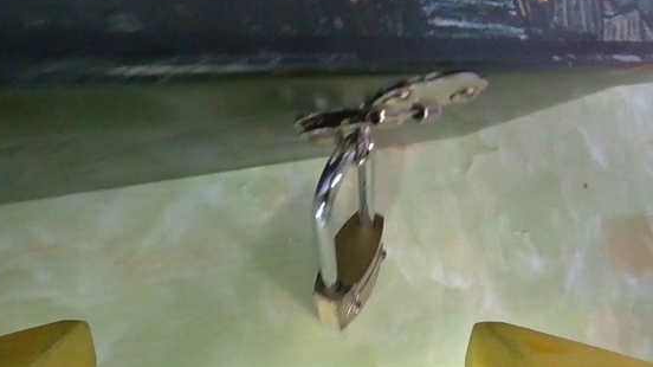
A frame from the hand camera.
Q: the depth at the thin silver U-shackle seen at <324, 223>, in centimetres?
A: Somewhere near 9.4 centimetres.
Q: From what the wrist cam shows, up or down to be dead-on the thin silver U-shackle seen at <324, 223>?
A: It's up.
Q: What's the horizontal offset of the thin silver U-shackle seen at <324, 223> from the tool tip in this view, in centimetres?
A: That's 0.9 centimetres right.
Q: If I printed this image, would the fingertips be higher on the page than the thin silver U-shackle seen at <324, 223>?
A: No.
